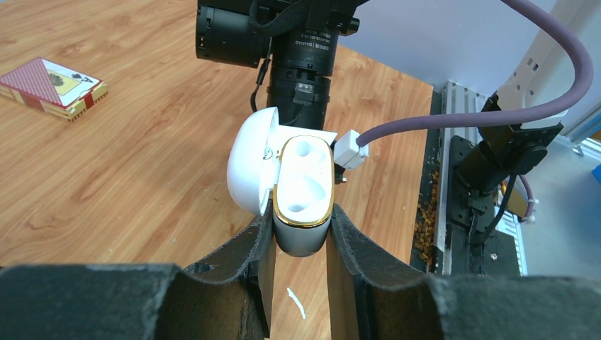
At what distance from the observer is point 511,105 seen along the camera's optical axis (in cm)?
36.6

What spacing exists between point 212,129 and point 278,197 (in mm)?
338

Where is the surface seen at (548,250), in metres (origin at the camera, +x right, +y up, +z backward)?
(0.352, -0.113, -0.441)

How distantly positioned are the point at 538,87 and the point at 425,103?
0.291m

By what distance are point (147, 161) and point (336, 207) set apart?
30.3cm

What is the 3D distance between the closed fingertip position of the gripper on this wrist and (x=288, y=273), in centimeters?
19.5

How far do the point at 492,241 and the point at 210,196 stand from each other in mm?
379

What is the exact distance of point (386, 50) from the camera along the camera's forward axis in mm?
697

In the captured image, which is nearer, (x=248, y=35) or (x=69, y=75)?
(x=248, y=35)

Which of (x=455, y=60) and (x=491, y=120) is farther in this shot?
(x=455, y=60)

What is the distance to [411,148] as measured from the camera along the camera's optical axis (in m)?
0.510

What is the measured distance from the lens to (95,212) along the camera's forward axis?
31.0 centimetres

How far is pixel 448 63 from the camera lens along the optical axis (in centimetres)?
67.6

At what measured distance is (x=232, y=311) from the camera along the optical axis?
51 mm

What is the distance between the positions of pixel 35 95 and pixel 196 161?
198 mm

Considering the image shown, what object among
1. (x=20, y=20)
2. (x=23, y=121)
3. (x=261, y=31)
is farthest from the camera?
(x=20, y=20)

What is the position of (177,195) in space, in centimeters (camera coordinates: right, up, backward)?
(-14.5, -2.5, -34.6)

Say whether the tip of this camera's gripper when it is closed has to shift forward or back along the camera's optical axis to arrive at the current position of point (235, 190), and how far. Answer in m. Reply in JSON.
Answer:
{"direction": "back", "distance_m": 0.048}

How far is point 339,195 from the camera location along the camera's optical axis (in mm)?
407

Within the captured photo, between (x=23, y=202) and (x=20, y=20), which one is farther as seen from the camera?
(x=20, y=20)

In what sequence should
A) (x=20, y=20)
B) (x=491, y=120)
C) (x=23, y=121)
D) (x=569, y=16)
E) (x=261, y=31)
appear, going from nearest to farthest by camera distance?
(x=491, y=120), (x=261, y=31), (x=569, y=16), (x=23, y=121), (x=20, y=20)

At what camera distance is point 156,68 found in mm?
469

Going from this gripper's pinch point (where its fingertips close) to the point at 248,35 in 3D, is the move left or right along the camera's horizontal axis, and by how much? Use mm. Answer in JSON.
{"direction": "left", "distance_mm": 44}

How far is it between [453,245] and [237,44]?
35.7cm

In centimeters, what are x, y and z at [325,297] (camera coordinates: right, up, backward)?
(2.0, -13.0, -31.7)

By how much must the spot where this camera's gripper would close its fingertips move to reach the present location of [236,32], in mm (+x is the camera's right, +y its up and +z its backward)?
(-53, 126, -87)

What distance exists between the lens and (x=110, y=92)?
414mm
